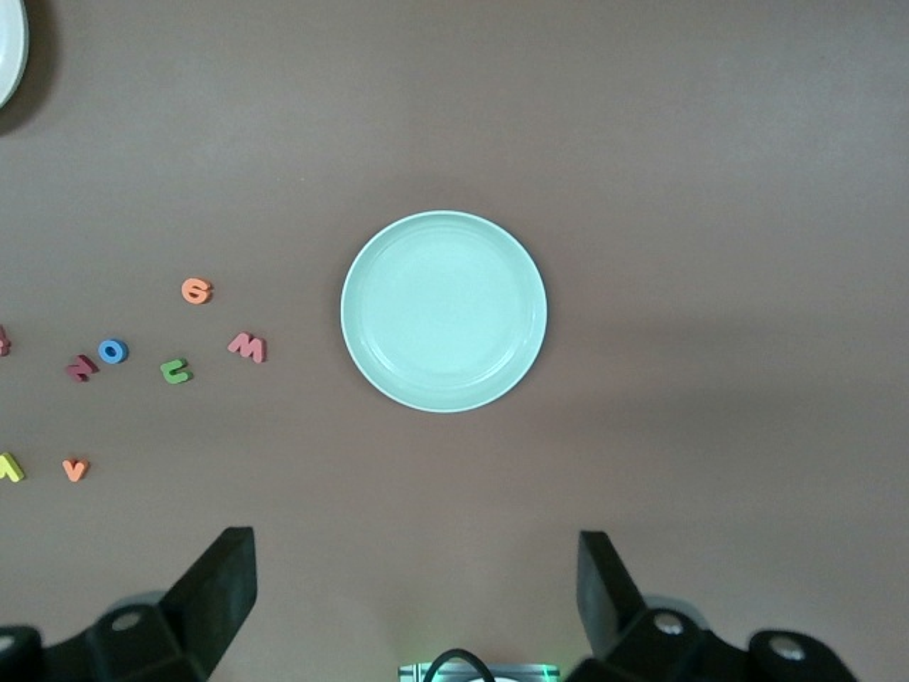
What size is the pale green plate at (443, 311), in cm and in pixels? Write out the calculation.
Real span ≈ 20.0 cm
Edges: (340, 311), (547, 311)
Span in the image = 547 - 340 = 207 px
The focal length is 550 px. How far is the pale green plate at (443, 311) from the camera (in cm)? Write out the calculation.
Depth = focal length × real span / span in the image = 550 × 20.0 / 207 = 53.1 cm
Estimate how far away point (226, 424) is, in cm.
59.1
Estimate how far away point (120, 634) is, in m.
0.101
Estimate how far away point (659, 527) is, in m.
0.616
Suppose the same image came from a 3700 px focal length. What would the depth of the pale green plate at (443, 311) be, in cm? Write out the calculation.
Depth = focal length × real span / span in the image = 3700 × 20.0 / 207 = 357.5 cm
